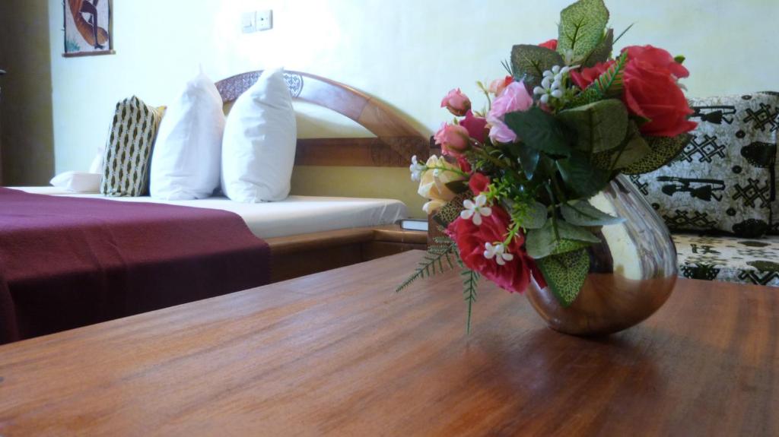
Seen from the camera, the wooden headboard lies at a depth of 3.64 meters.
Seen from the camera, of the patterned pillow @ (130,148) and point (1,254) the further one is the patterned pillow @ (130,148).
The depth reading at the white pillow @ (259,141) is 3.36 meters.
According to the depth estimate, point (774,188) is 2.71 meters from the camera.
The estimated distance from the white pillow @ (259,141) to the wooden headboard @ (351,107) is 0.50 meters.
